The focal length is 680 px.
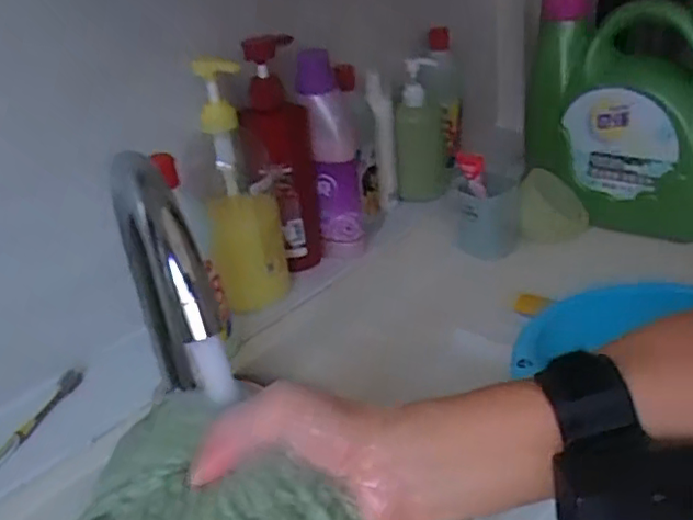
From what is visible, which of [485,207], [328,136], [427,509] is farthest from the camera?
[485,207]

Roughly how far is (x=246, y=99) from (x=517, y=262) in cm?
42.6

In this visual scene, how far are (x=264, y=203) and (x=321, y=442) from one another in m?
0.432

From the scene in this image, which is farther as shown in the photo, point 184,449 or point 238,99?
point 238,99

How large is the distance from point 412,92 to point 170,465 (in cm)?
67.5

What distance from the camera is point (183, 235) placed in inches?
13.29

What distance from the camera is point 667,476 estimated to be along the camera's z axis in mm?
279

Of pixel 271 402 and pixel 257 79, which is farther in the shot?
pixel 257 79

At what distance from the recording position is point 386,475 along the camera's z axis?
12.29 inches

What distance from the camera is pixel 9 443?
22.99 inches

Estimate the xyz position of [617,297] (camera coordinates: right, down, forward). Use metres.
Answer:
(0.250, 0.035, 0.630)

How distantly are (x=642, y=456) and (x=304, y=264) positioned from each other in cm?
54.3

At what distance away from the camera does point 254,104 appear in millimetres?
701

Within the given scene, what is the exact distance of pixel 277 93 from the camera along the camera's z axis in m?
0.705

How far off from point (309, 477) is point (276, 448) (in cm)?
2.0

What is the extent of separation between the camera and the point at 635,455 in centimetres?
29.1

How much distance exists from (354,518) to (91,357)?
44.4 centimetres

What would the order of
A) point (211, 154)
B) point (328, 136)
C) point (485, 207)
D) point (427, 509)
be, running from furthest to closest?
point (485, 207) → point (328, 136) → point (211, 154) → point (427, 509)

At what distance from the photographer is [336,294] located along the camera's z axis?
0.725 meters

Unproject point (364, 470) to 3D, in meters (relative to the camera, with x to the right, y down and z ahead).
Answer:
(0.008, 0.096, 0.312)

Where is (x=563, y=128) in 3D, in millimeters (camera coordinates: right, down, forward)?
(284, -172, 894)

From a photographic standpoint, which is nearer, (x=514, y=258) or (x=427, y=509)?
(x=427, y=509)

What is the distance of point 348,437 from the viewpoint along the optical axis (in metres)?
0.313
